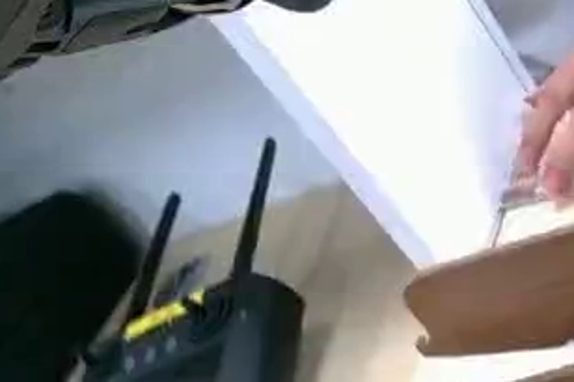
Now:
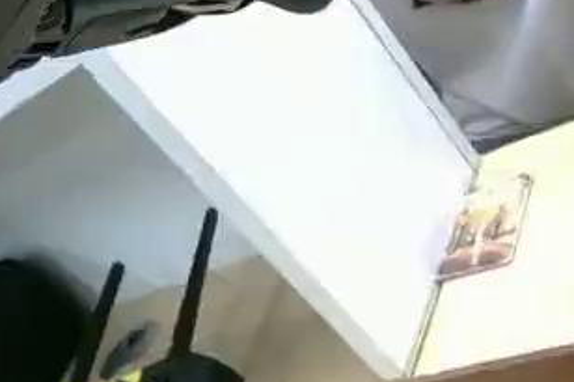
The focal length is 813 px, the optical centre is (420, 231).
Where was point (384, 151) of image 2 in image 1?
[452, 69]
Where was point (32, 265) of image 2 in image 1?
[88, 196]
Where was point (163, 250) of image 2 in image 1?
[215, 186]
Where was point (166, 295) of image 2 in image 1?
[219, 231]
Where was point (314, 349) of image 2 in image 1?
[369, 278]
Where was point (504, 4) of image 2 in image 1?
out of view
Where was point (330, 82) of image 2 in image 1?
out of view
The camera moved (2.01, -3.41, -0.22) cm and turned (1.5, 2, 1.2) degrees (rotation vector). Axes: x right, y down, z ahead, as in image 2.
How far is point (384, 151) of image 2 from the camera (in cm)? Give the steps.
In image 1: (452, 69)
Lens distortion: small
Corrected for the turn = (452, 69) rotated by (-1.5, -2, -1.2) degrees = (420, 91)
Shift in y = 91 - 151 = -60 px
Pixels from centre = 91 - 231 = -140 px
Depth = (focal length · move down - pixels from centre · move ahead) / shift = (813 · (-3.41) - (-140) · (-0.22)) / (-60) = (-2772.33 - 30.8) / (-60) = -2803.13 / (-60) = 46.7 cm
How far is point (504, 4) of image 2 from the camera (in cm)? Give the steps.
In image 1: out of view, so can't triangulate
Estimated depth ≈ 76.3 cm
